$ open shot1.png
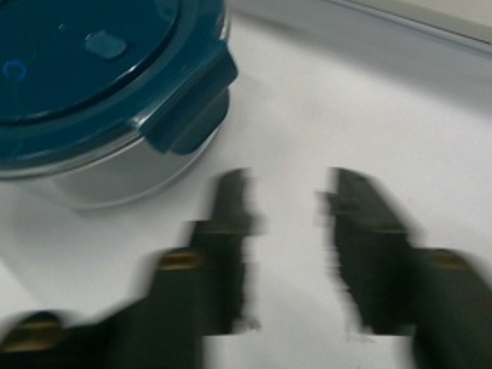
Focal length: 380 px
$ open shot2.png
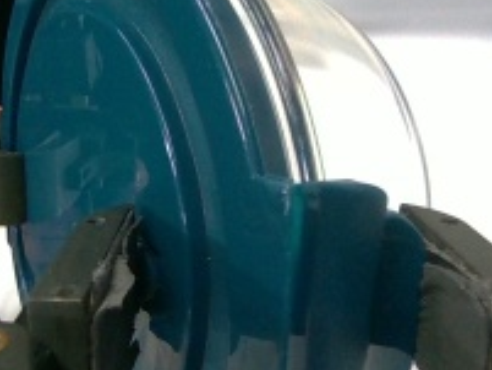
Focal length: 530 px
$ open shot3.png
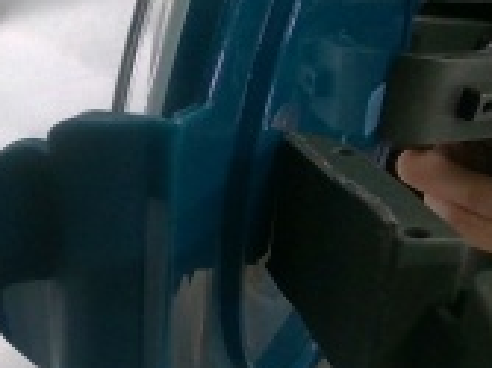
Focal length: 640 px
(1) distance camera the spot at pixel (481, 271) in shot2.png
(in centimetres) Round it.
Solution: about 7 centimetres
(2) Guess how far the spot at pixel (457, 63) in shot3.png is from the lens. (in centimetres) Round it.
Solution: about 19 centimetres
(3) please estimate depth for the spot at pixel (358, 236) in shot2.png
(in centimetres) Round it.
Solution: about 7 centimetres
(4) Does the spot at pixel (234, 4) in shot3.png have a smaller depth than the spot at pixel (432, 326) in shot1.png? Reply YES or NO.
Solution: NO
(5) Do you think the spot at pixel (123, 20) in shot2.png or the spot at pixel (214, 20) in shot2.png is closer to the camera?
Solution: the spot at pixel (214, 20) in shot2.png
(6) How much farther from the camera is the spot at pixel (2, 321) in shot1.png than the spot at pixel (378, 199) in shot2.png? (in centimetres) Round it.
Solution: 11 centimetres
